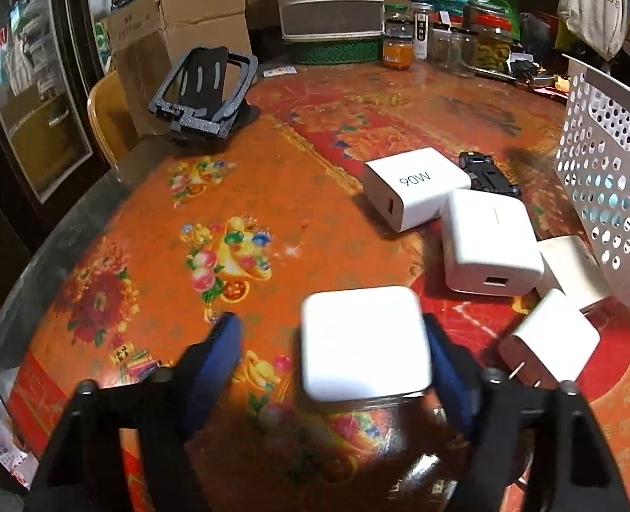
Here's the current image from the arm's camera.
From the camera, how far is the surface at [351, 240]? About 185 millimeters
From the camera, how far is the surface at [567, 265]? About 117 millimeters
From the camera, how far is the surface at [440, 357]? About 88 millimeters
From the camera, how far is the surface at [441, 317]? About 143 millimeters
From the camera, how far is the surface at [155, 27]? About 215 millimeters
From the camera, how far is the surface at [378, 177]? About 174 millimeters
